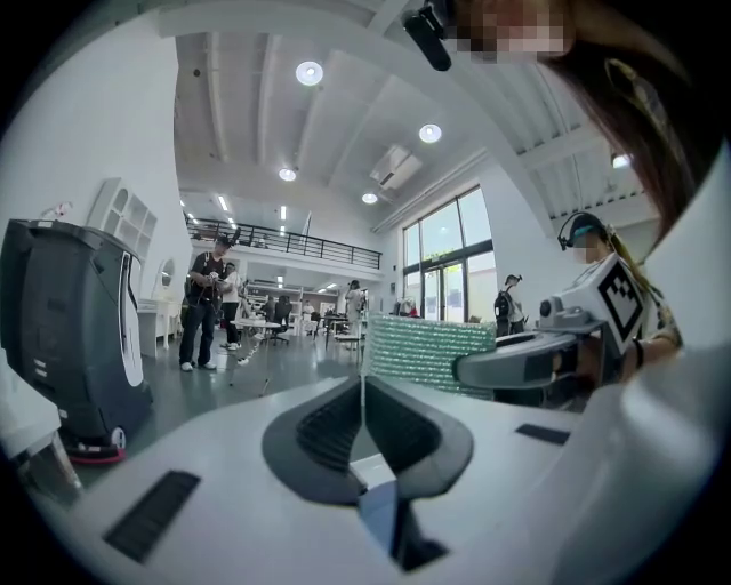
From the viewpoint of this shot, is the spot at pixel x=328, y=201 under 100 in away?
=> no
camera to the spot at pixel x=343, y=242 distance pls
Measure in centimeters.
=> approx. 626 cm
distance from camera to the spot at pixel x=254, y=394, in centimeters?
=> approx. 127 cm
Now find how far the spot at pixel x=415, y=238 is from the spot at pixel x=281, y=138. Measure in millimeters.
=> approx. 5436 mm
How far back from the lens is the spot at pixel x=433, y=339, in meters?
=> approx. 0.14 m
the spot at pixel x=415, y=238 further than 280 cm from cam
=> yes
